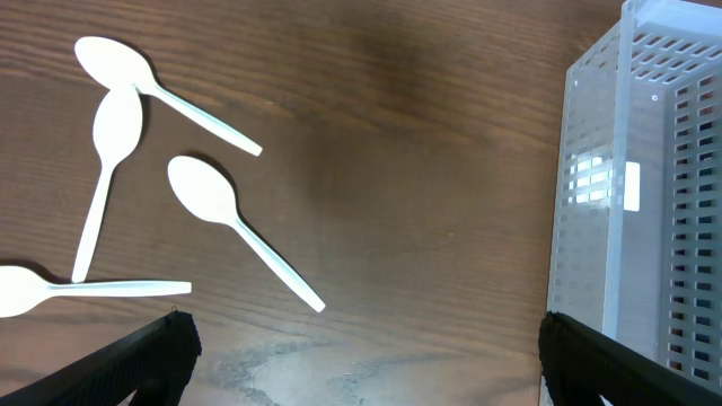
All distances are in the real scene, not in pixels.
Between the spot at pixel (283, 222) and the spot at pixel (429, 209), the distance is 0.124 meters.
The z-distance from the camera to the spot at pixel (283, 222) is 0.305 meters.
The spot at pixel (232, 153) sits 0.309 meters from the camera.
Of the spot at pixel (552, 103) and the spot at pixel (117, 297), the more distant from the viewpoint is the spot at pixel (552, 103).
